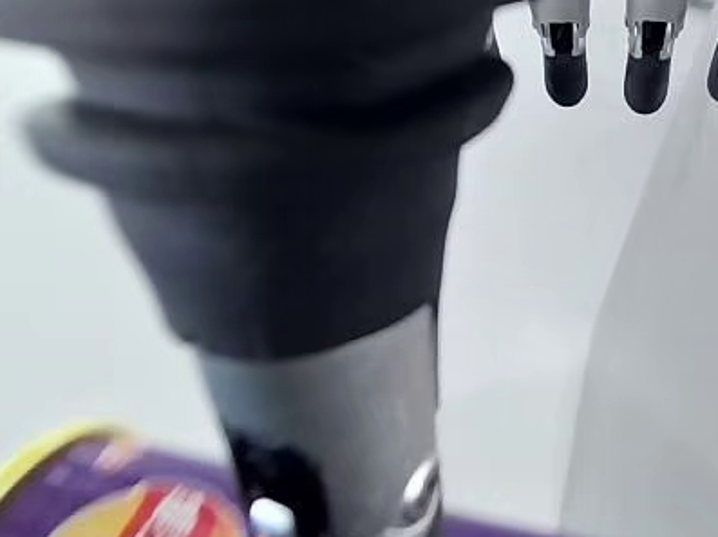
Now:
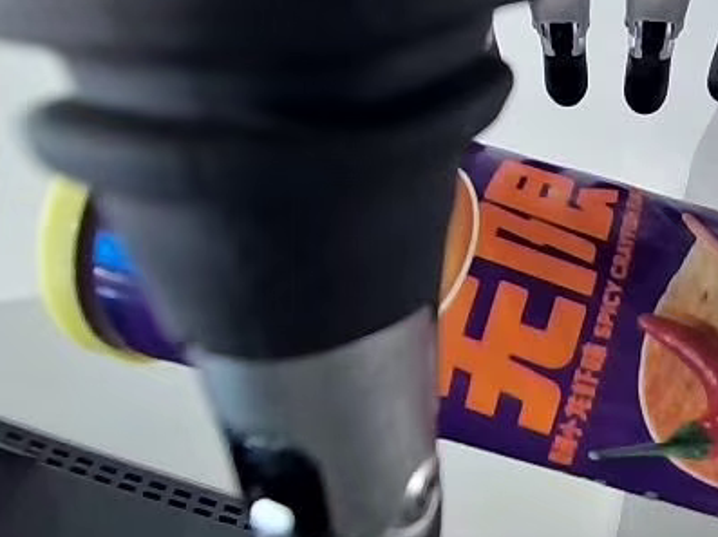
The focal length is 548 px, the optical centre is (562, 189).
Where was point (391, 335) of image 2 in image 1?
on the gripper
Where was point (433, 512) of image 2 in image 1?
on the gripper
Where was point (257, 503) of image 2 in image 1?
on the gripper
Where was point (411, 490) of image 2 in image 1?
on the gripper
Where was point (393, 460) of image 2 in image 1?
on the gripper
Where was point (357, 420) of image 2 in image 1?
on the gripper
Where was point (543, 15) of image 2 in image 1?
on the gripper
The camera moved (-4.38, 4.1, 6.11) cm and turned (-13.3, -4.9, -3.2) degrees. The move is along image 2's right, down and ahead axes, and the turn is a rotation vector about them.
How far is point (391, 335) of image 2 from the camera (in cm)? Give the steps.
Match in image 1: it moves with the camera, so can't triangulate
Depth by eye ≈ 6.2 cm
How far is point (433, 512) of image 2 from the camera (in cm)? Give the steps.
Match in image 1: it moves with the camera, so can't triangulate
Depth by eye ≈ 7.8 cm
